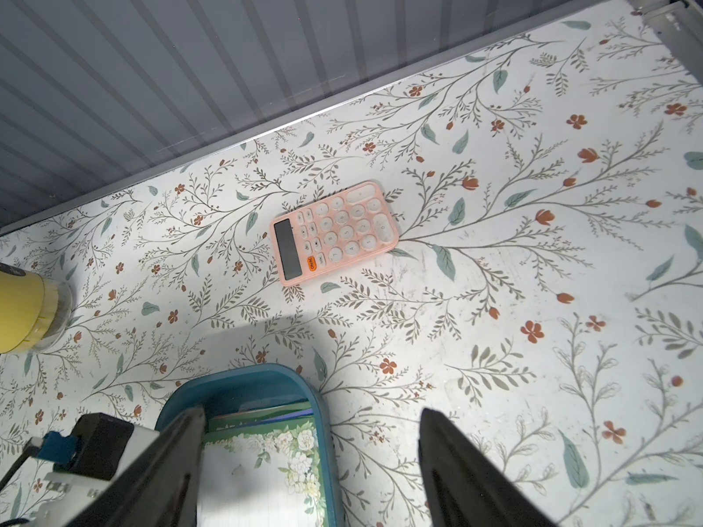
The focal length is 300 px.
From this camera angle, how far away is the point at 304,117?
43.8 centimetres

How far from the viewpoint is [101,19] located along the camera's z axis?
0.305 m

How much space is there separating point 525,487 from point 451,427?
22.6cm

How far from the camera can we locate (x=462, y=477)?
0.261 ft

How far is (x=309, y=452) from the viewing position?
0.893 ft

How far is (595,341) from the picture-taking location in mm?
274

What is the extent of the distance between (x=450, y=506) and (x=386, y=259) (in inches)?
10.18

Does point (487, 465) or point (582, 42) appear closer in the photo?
point (487, 465)

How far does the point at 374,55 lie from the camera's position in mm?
421

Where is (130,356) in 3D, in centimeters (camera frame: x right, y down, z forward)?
(-29.3, 11.5, 35.8)

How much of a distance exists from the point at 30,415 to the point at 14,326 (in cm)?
12.7

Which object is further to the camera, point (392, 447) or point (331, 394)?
point (331, 394)

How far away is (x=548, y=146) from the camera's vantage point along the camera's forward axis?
0.338 meters

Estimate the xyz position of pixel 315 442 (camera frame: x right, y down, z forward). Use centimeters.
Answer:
(-3.5, 15.5, 27.4)

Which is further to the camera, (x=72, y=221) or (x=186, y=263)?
(x=72, y=221)

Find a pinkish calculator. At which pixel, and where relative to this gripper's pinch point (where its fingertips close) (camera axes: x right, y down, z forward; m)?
[334, 232], offset (-0.010, -0.084, 0.247)

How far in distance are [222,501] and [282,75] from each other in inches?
19.26

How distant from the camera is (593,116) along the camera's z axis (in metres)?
0.338
